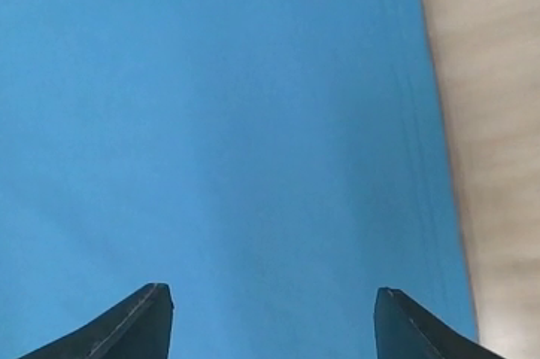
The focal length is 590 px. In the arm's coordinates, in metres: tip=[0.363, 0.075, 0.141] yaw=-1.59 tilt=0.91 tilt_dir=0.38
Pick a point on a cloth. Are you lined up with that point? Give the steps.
Cloth: pixel (199, 110)
Spot straight below the gripper: (399, 256)
Error right in the picture: about -0.103 m
Error up in the picture: about 0.069 m
Picture right, in the arm's axes = (cos(yaw), sin(yaw)) = (cos(-1.59), sin(-1.59)) = (-0.019, -1.000)
Picture up, in the arm's axes = (-sin(yaw), cos(yaw)) = (1.000, -0.019)
Move = error right * picture right + error up * picture up = -0.103 * (-0.019, -1.000) + 0.069 * (1.000, -0.019) = (0.071, 0.102) m
Target = tip + move = (0.363, 0.075) + (0.071, 0.102) = (0.434, 0.177) m
Distance to move = sqrt(0.071^2 + 0.102^2) = 0.124 m
Lined up (within 0.02 m)? 0.124 >= 0.02, so no
